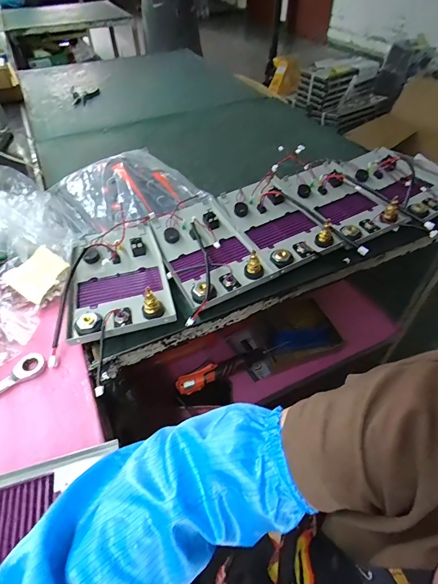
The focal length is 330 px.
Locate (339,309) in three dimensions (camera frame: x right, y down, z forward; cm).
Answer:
(40.4, 5.8, 111.6)

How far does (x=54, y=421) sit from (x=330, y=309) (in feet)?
3.085

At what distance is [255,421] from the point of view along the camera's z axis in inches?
10.71

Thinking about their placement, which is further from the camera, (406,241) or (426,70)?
(426,70)

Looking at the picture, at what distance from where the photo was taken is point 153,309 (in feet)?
1.568

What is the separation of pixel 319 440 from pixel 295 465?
0.091 ft

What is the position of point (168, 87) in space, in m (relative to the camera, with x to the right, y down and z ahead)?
(-0.193, -0.779, 1.271)

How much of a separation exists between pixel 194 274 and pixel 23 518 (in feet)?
1.219

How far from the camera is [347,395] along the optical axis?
0.233 m

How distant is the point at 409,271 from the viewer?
892 millimetres

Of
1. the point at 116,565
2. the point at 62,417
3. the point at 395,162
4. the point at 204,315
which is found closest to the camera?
the point at 116,565

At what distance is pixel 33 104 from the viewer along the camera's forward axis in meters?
1.185

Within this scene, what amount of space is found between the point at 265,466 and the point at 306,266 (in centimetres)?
36.8

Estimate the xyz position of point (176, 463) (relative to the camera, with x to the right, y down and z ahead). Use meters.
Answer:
(-0.034, 0.138, 0.269)

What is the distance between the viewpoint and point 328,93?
1.885 metres

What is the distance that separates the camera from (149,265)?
0.571 m

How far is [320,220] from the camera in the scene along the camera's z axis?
23.54 inches

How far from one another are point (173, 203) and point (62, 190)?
9.20 inches

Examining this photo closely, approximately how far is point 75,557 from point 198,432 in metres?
0.122

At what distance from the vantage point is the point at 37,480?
0.352 metres

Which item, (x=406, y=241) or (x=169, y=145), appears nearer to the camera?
(x=406, y=241)

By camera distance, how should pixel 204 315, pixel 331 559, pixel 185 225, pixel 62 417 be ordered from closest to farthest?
pixel 331 559 < pixel 62 417 < pixel 204 315 < pixel 185 225

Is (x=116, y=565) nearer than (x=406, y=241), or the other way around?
(x=116, y=565)
